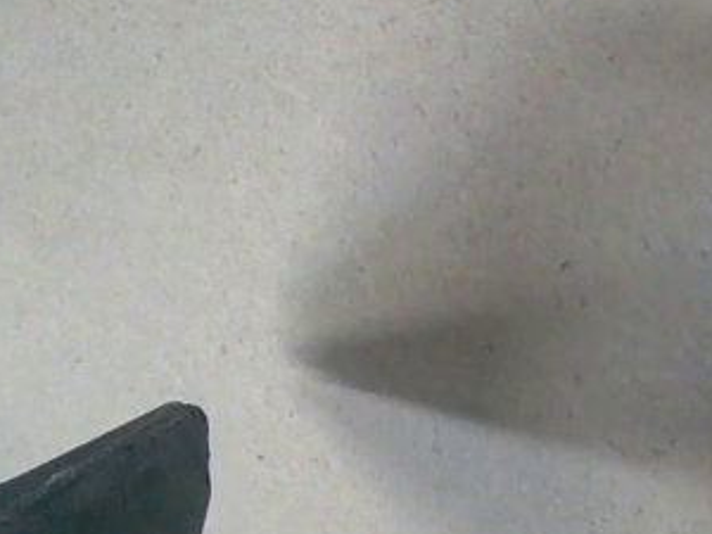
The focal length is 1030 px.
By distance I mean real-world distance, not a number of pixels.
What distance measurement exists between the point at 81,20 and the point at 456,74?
0.07 m

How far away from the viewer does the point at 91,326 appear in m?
0.21

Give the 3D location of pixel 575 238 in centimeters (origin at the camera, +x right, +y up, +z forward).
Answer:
(3.0, 0.4, 13.9)

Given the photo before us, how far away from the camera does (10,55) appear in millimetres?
195

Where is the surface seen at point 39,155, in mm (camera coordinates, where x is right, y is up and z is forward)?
(-56, 20, 201)

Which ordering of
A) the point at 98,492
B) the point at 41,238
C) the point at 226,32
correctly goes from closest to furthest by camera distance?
the point at 98,492, the point at 226,32, the point at 41,238

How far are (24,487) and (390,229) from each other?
0.215 feet

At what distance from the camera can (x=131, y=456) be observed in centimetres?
12.9

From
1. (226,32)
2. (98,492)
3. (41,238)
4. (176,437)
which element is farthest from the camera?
(41,238)

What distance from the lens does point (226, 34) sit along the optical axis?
0.536ft

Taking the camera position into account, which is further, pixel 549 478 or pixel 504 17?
pixel 549 478

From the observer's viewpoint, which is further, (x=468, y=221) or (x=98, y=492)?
(x=468, y=221)

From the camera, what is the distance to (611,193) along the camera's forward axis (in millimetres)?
134

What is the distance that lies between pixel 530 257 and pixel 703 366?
0.03 m

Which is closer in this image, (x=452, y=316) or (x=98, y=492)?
(x=98, y=492)

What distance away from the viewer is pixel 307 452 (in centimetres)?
18.9

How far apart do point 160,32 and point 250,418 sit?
70 millimetres

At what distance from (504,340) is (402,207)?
25mm

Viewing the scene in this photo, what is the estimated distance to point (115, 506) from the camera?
0.12m

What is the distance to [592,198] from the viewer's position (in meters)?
0.14

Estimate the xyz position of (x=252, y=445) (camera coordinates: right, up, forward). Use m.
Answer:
(-0.018, -0.033, 0.197)

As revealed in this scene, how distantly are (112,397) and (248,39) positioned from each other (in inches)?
3.47

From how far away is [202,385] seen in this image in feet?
0.65
